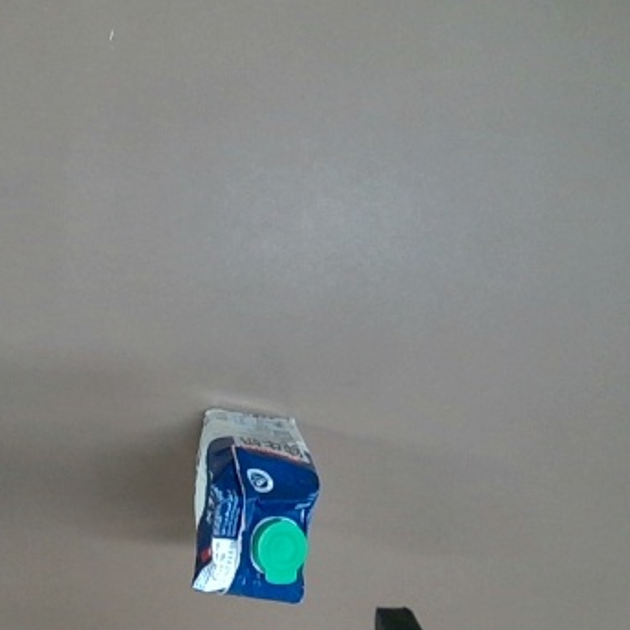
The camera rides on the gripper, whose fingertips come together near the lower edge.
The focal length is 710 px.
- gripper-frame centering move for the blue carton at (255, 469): Right 4 centimetres and down 3 centimetres.
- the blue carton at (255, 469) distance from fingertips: 26 centimetres.
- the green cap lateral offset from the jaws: Right 5 centimetres.
